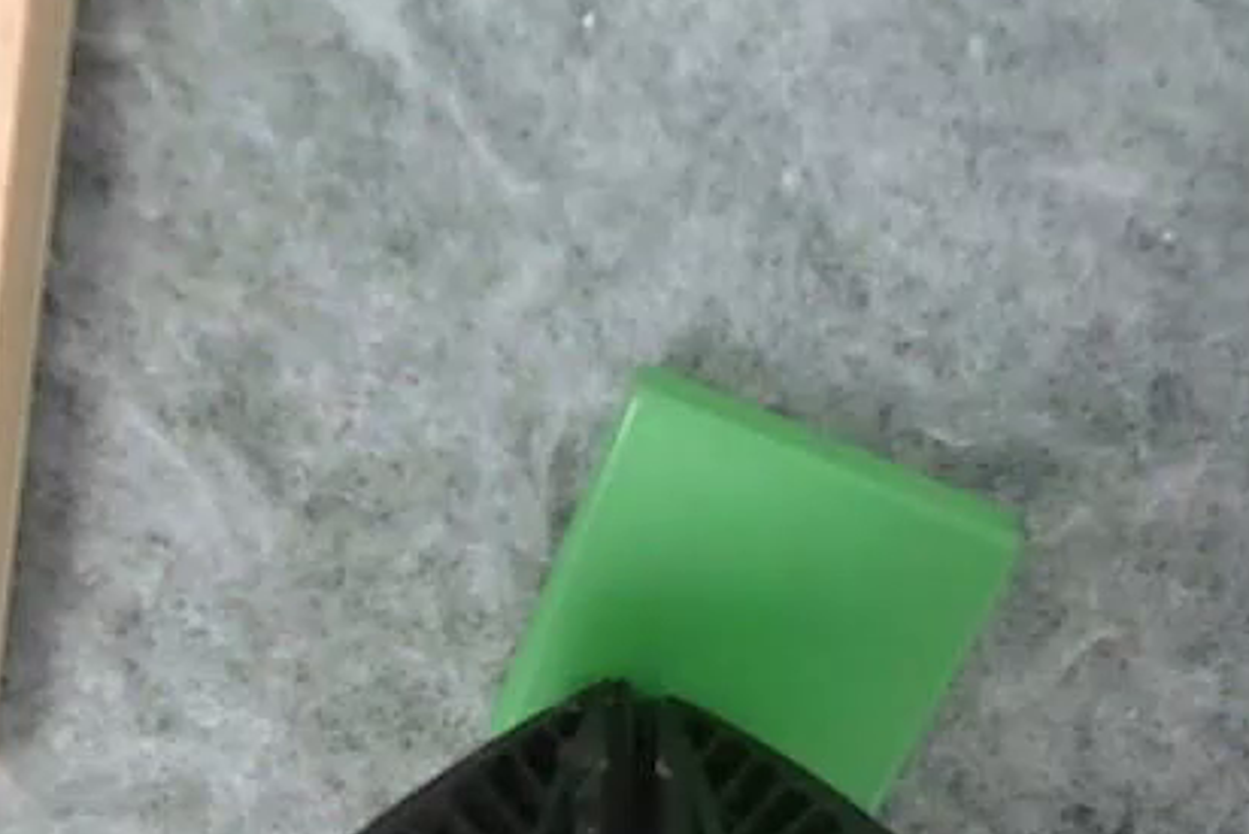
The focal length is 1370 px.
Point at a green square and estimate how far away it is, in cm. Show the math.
Position in the image: (774, 574)
Opposite edges: (564, 542), (941, 694)
Span in pixels = sqrt((941 - 564)^2 + (694 - 542)^2) = 406 px
True span ≈ 3.5 cm
Distance = focal length * true span / span in pixels = 1370 * 3.5 / 406 = 11.8 cm
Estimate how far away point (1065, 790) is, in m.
0.13
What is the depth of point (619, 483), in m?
0.12
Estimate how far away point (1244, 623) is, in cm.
12.9
